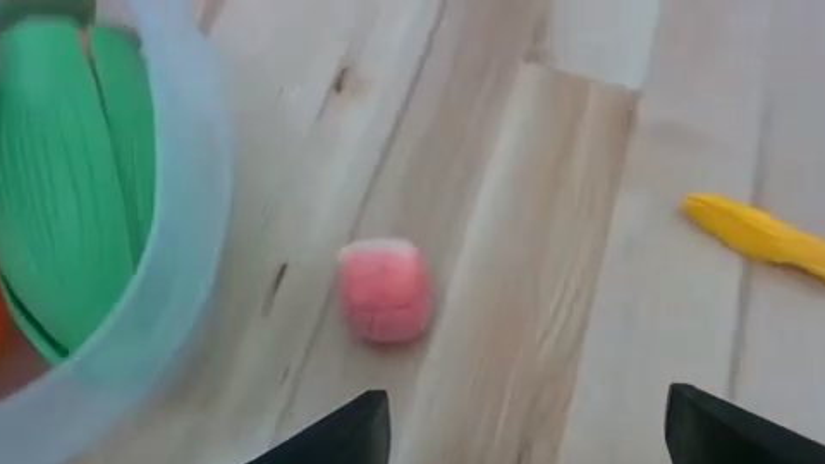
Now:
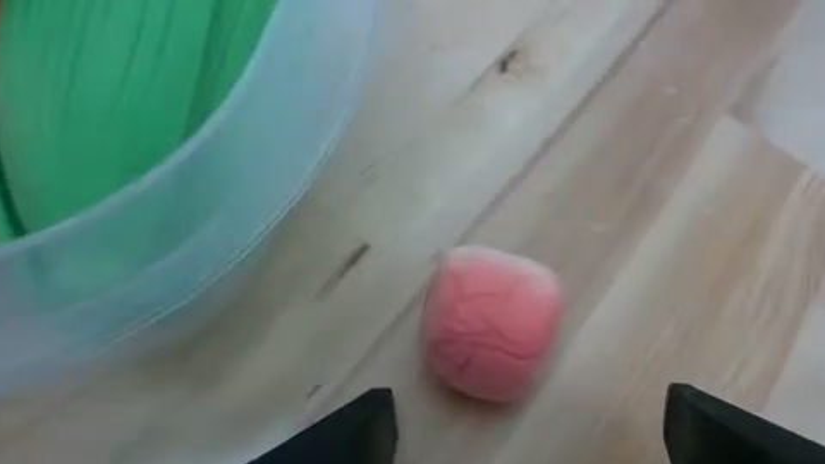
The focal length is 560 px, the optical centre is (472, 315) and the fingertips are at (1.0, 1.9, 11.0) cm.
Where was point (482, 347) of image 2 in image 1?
[379, 309]
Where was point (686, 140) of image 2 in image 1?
[496, 92]
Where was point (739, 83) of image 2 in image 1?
[528, 31]
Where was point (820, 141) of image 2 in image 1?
[602, 57]
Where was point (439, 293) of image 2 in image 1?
[341, 283]
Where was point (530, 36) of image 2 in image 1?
[352, 52]
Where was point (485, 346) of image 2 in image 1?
[381, 308]
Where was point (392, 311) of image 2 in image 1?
[319, 304]
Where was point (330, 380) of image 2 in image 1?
[293, 364]
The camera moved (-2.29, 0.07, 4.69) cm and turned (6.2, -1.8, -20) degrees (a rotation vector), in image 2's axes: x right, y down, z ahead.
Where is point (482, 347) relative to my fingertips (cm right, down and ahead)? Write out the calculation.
Same point in image 1: (379, 309)
Lens distortion: small
Corrected for the turn = (379, 309) rotated by (-6.2, 1.8, 20) degrees = (394, 340)
Parallax in x = 394 - 482 = -88 px
Pixels from centre = 394 - 472 = -78 px
Depth = (focal length · move right - pixels from centre · move ahead) / parallax = (560 · (-2.29) - (-78) · 4.69) / (-88) = (-1282.4 - (-365.82)) / (-88) = -916.58 / (-88) = 10.4 cm
Right of the camera = (x - centre x) · depth / focal length = (482 - 472) · 10.4 / 560 = 0.2 cm
Down from the camera = (y - centre y) · depth / focal length = (347 - 315) · 10.4 / 560 = 0.6 cm
Offset = (right, down, depth) - fingertips = (0.2, 0.6, 10.4) - (1.0, 1.9, 11.0) = (-0.8, -1.3, -0.6) cm
Between the fingers? maybe
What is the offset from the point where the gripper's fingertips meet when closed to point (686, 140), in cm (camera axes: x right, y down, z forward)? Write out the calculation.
Same point in image 1: (496, 92)
Lens distortion: small
Corrected for the turn = (496, 92) rotated by (-6.2, 1.8, 20) degrees = (575, 181)
Parallax in x = 575 - 686 = -111 px
Pixels from centre = 575 - 472 = 103 px
Depth = (focal length · move right - pixels from centre · move ahead) / parallax = (560 · (-2.29) - 103 · 4.69) / (-111) = (-1282.4 - 483.07) / (-111) = -1765.47 / (-111) = 15.9 cm
Right of the camera = (x - centre x) · depth / focal length = (686 - 472) · 15.9 / 560 = 6.1 cm
Down from the camera = (y - centre y) · depth / focal length = (140 - 315) · 15.9 / 560 = -5.0 cm
Offset = (right, down, depth) - fingertips = (6.1, -5.0, 15.9) - (1.0, 1.9, 11.0) = (5.1, -6.9, 4.9) cm
Between the fingers? no
